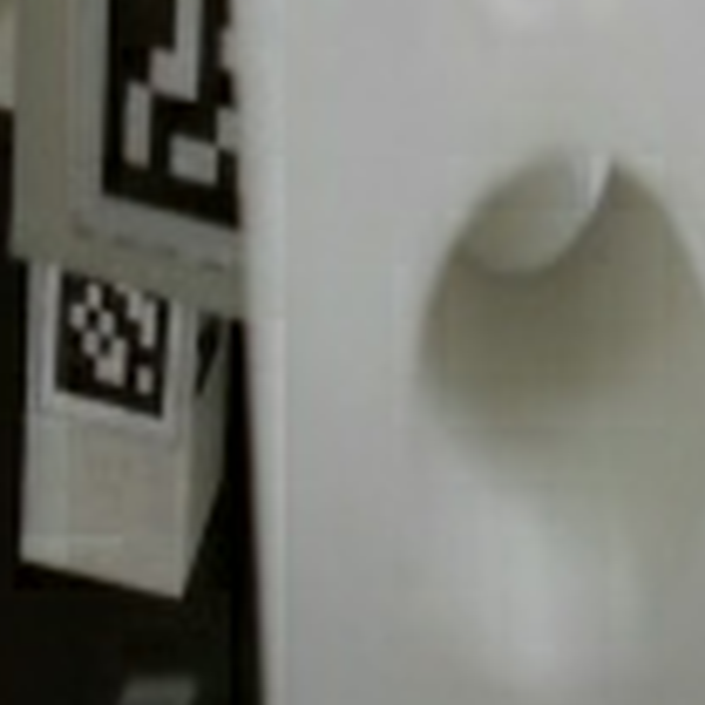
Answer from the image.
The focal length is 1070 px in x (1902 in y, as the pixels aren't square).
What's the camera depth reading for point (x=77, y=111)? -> The z-distance from the camera to point (x=77, y=111) is 11.9 centimetres.
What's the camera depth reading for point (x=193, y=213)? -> The z-distance from the camera to point (x=193, y=213) is 11.9 centimetres.
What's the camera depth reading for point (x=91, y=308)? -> The z-distance from the camera to point (x=91, y=308) is 20.0 centimetres.
